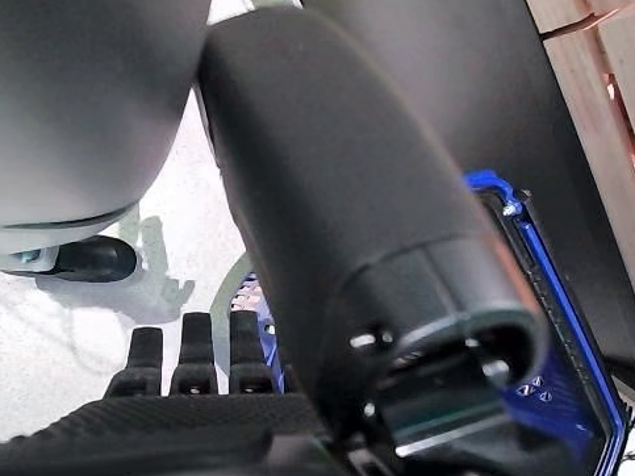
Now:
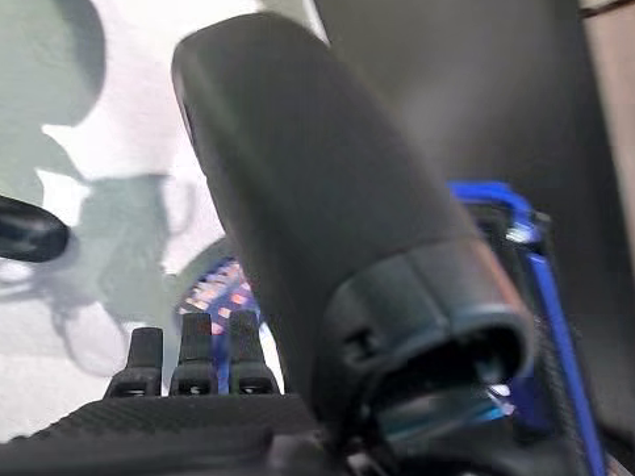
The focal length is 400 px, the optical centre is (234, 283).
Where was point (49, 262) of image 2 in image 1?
[121, 281]
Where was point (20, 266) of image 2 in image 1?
[99, 287]
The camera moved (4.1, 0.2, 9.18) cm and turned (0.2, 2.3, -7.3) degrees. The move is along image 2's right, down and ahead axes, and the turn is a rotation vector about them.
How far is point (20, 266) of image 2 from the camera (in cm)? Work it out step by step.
In image 1: (99, 287)
Lens distortion: small
With the camera's turn undone = (99, 287) rotated by (-0.2, -2.3, 7.3) degrees = (81, 270)
Disparity in x = 81 - 20 = 61 px
Pixels from centre = 81 - 234 = -153 px
Depth = (focal length * move right - pixels from centre * move ahead) / disparity = (400 * 4.1 - (-153) * 9.18) / 61 = (1640 - (-1404.54)) / 61 = 3044.54 / 61 = 49.9 cm
